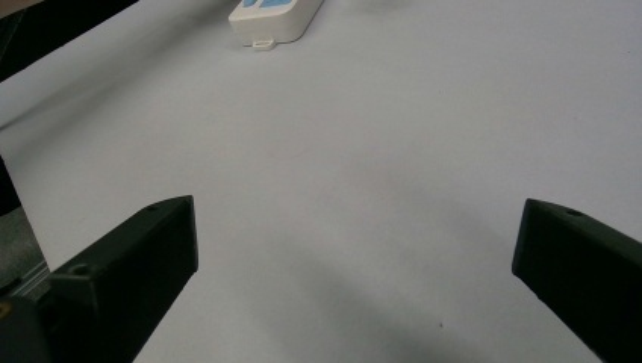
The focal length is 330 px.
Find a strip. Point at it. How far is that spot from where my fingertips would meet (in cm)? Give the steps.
Where the fingertips would meet: pixel (346, 200), depth ≈ 11.2 cm
Strip: pixel (274, 21), depth ≈ 29.1 cm
Forward = object depth − fingertip depth = 29.1 − 11.2 = 17.9 cm
Right of the fingertips ≈ -4.9 cm
Down from the fingertips ≈ -14.8 cm
Distance = √(forward² + right² + down²) = √(17.9² + (-4.9)² + (-14.8)²) = 23.7 cm
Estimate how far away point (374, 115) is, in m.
0.215
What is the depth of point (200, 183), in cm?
22.5
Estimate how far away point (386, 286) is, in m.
0.149
